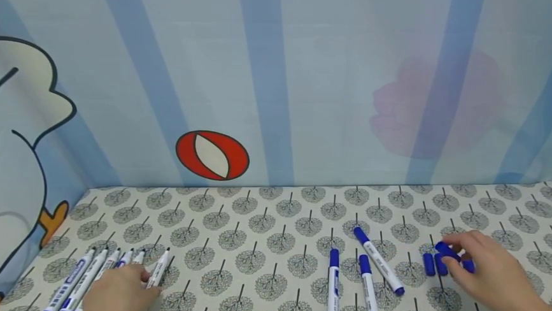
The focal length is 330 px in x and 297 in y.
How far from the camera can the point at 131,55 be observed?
0.538 metres

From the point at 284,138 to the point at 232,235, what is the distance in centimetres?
21.7

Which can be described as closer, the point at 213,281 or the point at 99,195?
the point at 213,281

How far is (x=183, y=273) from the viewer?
54.2 cm

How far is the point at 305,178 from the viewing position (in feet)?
2.247

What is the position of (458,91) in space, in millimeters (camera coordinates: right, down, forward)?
(301, -118, 520)

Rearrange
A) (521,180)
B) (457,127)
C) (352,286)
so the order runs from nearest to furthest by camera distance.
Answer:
(352,286) → (457,127) → (521,180)

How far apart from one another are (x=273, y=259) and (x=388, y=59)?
15.75 inches

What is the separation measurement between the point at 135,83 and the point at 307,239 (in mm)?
405

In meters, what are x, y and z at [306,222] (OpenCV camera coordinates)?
(0.057, 0.139, 0.606)

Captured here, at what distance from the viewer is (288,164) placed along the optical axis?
2.169 feet

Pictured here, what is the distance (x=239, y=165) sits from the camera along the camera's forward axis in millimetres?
672

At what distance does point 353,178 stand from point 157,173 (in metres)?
0.404

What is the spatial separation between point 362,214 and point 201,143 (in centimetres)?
34.1

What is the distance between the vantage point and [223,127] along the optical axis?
0.614 m

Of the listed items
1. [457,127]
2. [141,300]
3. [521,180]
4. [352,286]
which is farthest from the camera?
[521,180]

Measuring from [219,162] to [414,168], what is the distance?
394 mm

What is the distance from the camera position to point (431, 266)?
0.499 meters

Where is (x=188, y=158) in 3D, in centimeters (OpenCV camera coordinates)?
(-17.0, 0.8, 67.5)

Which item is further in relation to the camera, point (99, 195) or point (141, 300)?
point (99, 195)

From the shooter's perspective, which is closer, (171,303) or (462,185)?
(171,303)

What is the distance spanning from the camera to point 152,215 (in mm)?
654

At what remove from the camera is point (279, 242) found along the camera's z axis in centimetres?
57.5
